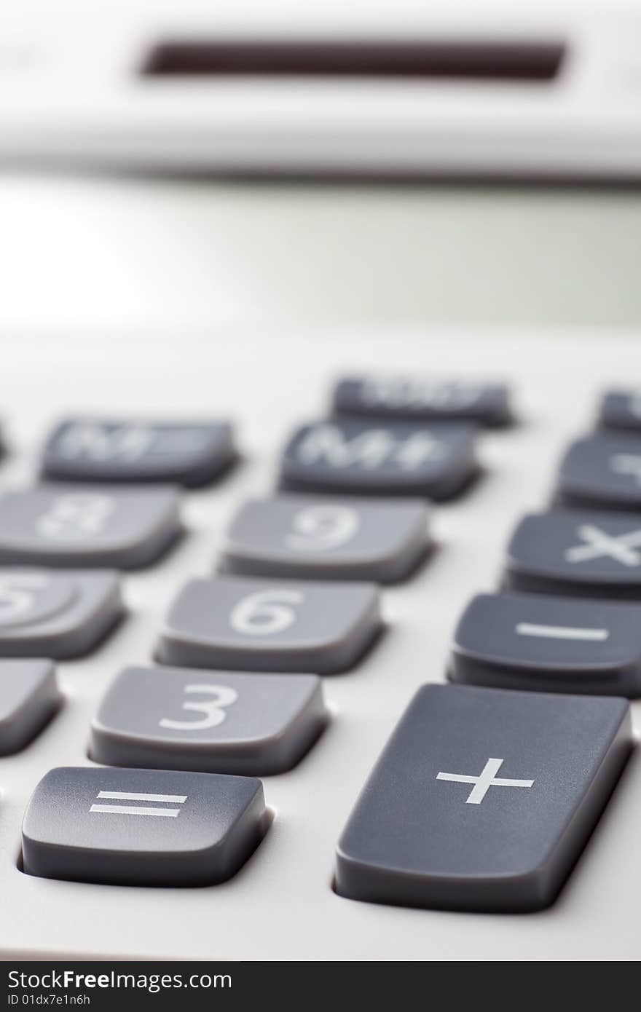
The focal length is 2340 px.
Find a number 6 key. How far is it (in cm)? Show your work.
Pixel: (269, 625)
Edges: (162, 630), (379, 622)
Apparent size = sqrt((379 - 162)^2 + (630 - 622)^2) = 217 px
Real size: about 1.4 cm
Distance from the camera = focal length * real size / apparent size = 2340 * 1.4 / 217 = 15.1 cm
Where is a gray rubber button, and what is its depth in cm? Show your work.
Pixel: (483, 799)
Edges: (335, 884), (629, 713)
Apparent size = sqrt((629 - 335)^2 + (884 - 713)^2) = 340 px
Real size: about 1.9 cm
Distance from the camera = focal length * real size / apparent size = 2340 * 1.9 / 340 = 13.1 cm
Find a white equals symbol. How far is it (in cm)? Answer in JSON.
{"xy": [135, 807], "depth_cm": 13.1}
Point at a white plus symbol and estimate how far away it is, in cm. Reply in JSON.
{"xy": [484, 780], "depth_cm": 13.1}
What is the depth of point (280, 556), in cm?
16.2
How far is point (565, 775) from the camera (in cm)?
13.0
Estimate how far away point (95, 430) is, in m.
0.187
